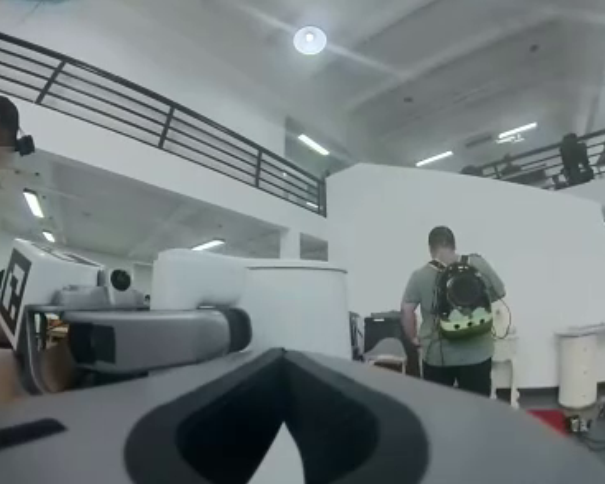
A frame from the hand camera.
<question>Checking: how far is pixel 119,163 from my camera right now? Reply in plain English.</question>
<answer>Around 2.23 metres.</answer>
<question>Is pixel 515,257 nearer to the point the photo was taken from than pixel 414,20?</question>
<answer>yes</answer>
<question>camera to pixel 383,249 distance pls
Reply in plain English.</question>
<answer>Roughly 3.64 metres from the viewpoint.</answer>
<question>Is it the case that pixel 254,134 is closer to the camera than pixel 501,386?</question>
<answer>no</answer>
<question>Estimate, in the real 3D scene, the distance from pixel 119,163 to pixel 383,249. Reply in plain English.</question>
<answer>I'd say 3.60 metres.</answer>
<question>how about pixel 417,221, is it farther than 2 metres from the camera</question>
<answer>yes</answer>
